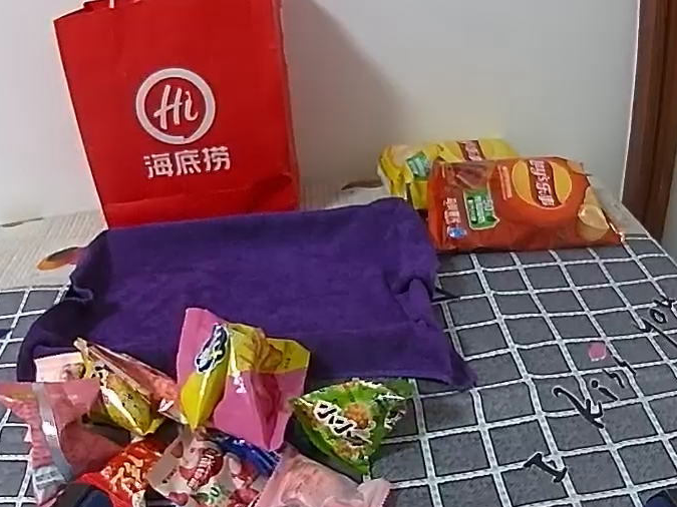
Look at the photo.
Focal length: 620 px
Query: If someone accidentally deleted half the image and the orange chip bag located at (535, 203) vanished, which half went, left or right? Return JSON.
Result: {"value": "right"}
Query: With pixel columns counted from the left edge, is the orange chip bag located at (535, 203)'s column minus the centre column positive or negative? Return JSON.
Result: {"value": "positive"}
